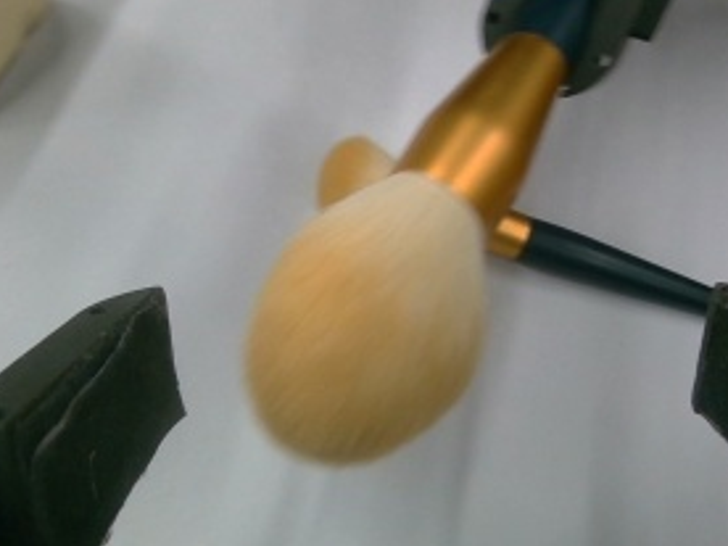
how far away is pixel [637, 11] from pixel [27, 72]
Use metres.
0.220 metres
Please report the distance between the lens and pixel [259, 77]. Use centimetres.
23.6 centimetres
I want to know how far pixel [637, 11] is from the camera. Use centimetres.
12.5 centimetres
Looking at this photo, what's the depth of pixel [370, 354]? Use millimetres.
92 millimetres
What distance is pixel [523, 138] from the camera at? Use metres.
0.113 metres
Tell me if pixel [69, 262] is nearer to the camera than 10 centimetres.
No
